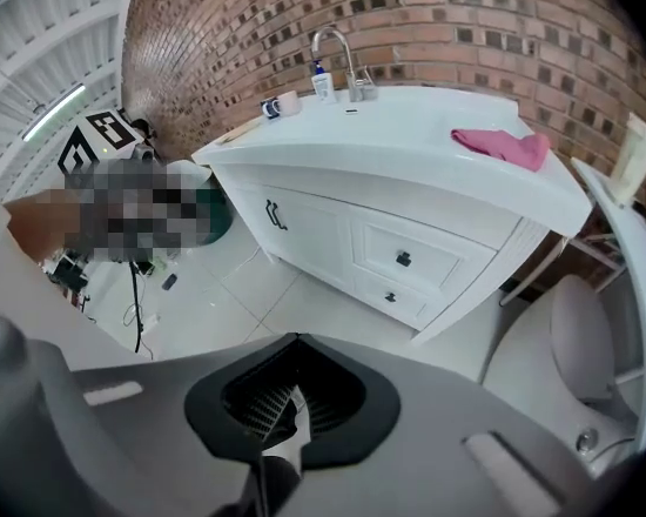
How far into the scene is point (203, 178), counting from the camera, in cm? 118.5 centimeters
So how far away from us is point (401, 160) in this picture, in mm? 225 millimeters
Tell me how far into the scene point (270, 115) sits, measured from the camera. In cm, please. 64.5 centimeters
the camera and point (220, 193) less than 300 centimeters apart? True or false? True
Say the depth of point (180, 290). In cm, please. 114.9 centimeters
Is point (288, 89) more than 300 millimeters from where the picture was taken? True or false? True
